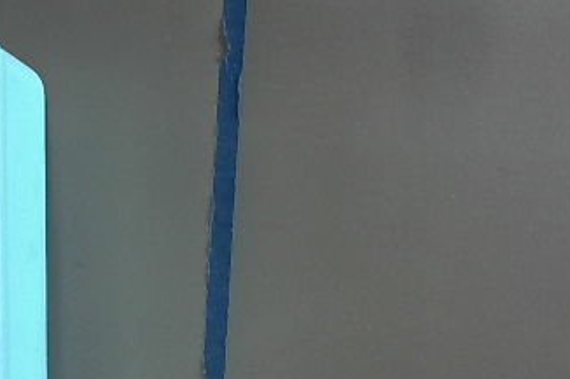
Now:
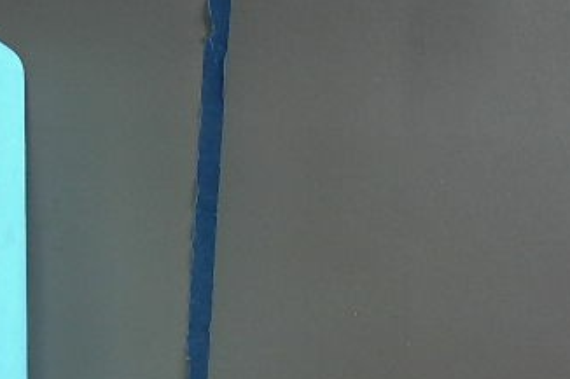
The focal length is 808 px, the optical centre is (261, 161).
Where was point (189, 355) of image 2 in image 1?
[205, 368]
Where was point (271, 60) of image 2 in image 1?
[285, 78]
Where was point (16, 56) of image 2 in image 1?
[37, 76]
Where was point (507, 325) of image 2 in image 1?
[518, 338]
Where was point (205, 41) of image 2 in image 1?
[220, 60]
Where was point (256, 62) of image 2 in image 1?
[270, 80]
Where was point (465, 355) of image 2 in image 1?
[477, 367]
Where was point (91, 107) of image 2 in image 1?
[109, 125]
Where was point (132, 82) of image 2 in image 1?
[149, 101]
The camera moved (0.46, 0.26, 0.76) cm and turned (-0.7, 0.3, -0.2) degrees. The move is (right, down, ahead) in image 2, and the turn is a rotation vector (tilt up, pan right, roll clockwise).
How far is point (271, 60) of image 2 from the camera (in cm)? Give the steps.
Match in image 1: (285, 78)
Lens distortion: small
Without the rotation = (285, 78) rotated by (0.7, -0.3, 0.2) degrees = (281, 68)
Disparity in x = 281 − 271 = 10 px
Pixels from centre = 281 − 261 = 20 px
Depth = (focal length × move right − pixels from centre × move ahead) / disparity = (808 × 0.46 − 20 × 0.76) / 10 = (371.68 − 15.2) / 10 = 356.48 / 10 = 35.6 cm
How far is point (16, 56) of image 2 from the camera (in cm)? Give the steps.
Match in image 1: (37, 76)
Lens distortion: small
Without the rotation = (37, 76) rotated by (0.7, -0.3, 0.2) degrees = (32, 65)
Disparity in x = 32 − 16 = 16 px
Pixels from centre = 32 − 261 = -229 px
Depth = (focal length × move right − pixels from centre × move ahead) / disparity = (808 × 0.46 − (-229) × 0.76) / 16 = (371.68 − (-174.04)) / 16 = 545.72 / 16 = 34.1 cm
